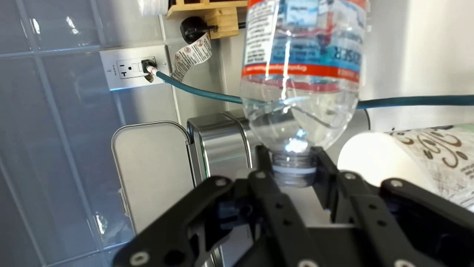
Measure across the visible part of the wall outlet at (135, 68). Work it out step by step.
Actual size: about 6.7 cm
Endpoints: (133, 48), (138, 86)
Size in pixels = sqrt((138 - 133)^2 + (86 - 48)^2) = 38 px
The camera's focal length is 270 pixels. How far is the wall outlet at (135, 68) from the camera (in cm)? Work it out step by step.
Distance from the camera = focal length * actual size / size in pixels = 270 * 6.7 / 38 = 47.6 cm
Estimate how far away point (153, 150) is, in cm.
37.7
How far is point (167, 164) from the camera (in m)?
0.383
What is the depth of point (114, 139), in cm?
37.3
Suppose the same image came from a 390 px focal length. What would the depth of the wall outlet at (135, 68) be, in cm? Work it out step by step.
Distance from the camera = focal length * actual size / size in pixels = 390 * 6.7 / 38 = 68.8 cm
